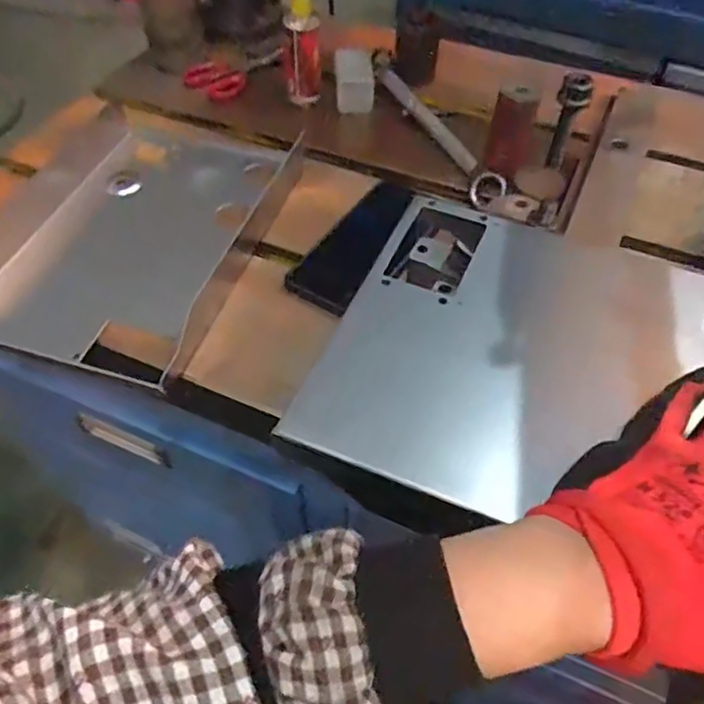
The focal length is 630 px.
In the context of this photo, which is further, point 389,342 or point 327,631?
point 389,342

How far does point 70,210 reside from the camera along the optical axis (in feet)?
2.020

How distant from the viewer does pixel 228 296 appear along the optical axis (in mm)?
540

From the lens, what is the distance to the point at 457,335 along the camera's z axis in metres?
0.352

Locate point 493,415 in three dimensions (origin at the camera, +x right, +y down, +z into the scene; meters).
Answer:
(0.073, 0.033, 0.321)

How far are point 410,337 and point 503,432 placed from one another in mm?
74

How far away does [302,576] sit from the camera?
0.754 ft

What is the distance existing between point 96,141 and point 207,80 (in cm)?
17.5

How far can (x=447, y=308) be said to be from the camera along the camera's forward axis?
1.196 feet

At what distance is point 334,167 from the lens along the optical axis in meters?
0.657

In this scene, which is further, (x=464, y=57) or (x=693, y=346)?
(x=464, y=57)

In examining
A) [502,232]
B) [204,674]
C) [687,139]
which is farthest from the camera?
[687,139]

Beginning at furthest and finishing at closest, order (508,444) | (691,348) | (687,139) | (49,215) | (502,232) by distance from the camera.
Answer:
(687,139) → (49,215) → (502,232) → (691,348) → (508,444)

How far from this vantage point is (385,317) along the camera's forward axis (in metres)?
0.355

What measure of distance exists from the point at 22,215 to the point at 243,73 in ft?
1.113

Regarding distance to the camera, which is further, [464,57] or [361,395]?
[464,57]

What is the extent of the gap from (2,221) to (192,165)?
0.199m

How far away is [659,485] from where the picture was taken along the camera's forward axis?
258 mm

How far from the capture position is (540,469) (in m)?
0.299

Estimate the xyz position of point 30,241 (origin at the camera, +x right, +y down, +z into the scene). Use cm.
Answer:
(-30.2, -10.4, 58.7)

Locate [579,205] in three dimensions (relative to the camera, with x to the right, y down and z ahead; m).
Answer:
(0.177, -0.114, 0.486)

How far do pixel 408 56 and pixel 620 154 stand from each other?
0.320 meters
